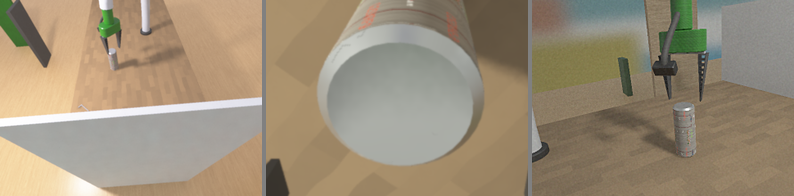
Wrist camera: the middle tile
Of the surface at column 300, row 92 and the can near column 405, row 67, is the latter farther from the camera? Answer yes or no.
no
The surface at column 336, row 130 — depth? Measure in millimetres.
118 millimetres
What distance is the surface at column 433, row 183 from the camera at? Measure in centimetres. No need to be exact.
31 centimetres
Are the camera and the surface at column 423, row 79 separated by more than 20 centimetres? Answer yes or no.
no
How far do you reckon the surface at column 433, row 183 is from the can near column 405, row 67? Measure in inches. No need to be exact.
9 inches
